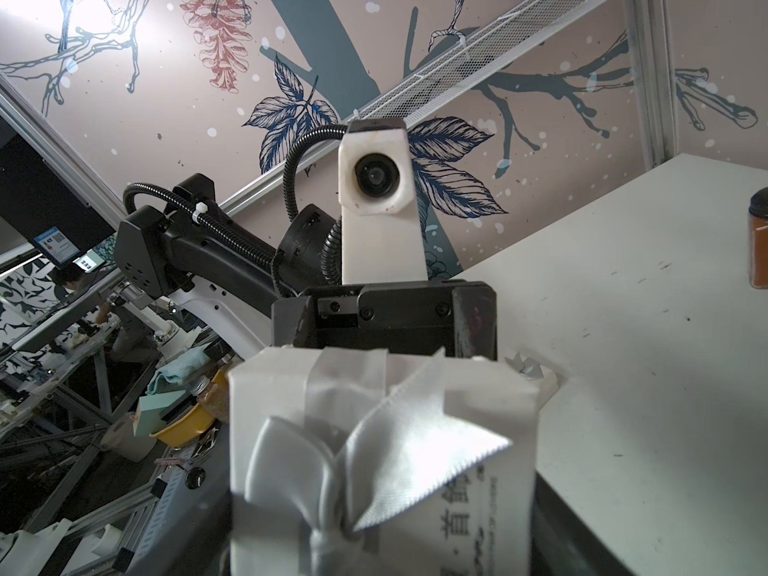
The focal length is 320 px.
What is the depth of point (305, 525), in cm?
7.6
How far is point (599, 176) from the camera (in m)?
0.71
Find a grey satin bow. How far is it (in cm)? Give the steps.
Location: (411, 447)
Endpoints: (285, 512), (444, 389)
Size in pixels = sqrt((444 - 285)^2 + (512 - 389)^2) = 201 px
Real size ≈ 4.6 cm
Depth = focal length * real size / size in pixels = 320 * 4.6 / 201 = 7.3 cm
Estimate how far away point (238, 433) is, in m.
0.08
